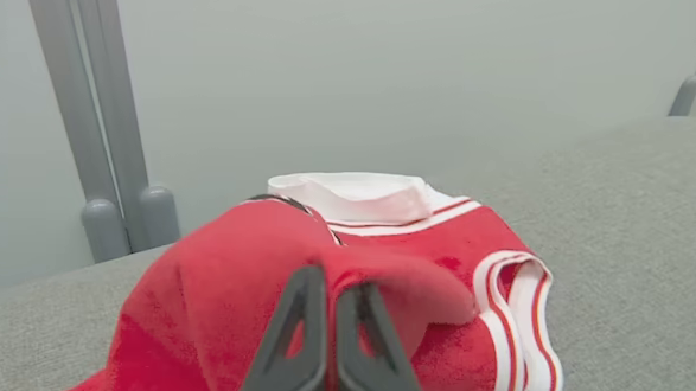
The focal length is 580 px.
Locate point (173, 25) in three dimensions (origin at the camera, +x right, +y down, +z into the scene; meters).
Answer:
(-0.178, -0.172, 0.598)

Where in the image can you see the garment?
(170, 367)

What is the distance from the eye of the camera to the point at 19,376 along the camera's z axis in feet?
0.96

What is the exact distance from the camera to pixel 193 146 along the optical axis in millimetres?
676

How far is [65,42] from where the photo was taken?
1.821ft

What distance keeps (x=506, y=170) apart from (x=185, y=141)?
35.7cm

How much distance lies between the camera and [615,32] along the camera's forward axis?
921 mm

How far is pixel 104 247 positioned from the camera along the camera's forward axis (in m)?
0.67

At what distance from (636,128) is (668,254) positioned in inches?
9.56

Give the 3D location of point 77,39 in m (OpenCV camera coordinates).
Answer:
(-0.262, -0.151, 0.560)

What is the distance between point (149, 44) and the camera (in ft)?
1.96

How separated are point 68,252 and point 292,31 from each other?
367mm

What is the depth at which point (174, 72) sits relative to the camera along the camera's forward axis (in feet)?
2.04

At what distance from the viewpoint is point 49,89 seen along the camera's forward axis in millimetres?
567

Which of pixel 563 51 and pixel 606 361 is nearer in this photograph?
pixel 606 361

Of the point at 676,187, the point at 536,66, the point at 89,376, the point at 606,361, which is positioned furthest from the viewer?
the point at 536,66

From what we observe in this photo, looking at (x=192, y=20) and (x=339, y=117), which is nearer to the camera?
(x=192, y=20)

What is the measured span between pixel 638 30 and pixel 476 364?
861 mm
